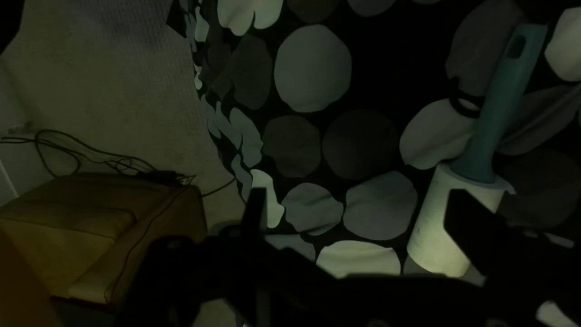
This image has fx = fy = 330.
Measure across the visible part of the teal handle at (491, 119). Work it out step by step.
Actual size ≈ 14.2 cm
Edge pixels: (470, 179), (525, 24)
Apparent size = √((525 − 470)² + (179 − 24)²) = 164 px
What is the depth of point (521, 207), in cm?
33.0
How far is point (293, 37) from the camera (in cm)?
34.1
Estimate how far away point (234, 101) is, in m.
0.432
